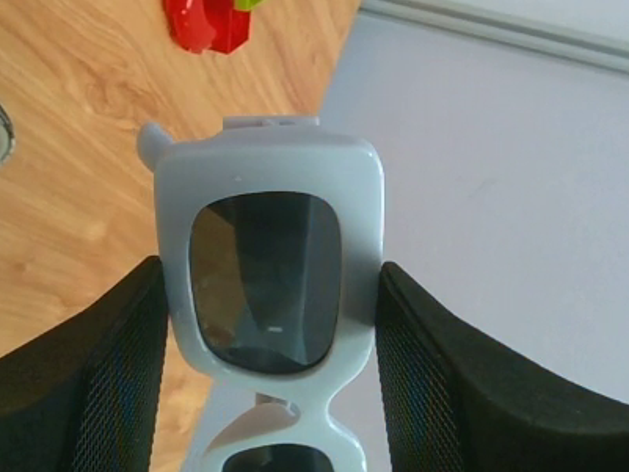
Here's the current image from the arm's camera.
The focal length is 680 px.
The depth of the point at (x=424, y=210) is 784 mm.
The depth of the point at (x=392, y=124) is 812 mm.
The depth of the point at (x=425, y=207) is 784 mm.
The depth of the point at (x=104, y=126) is 368 mm.
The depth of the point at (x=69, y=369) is 86 mm.
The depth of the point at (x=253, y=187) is 130 mm.
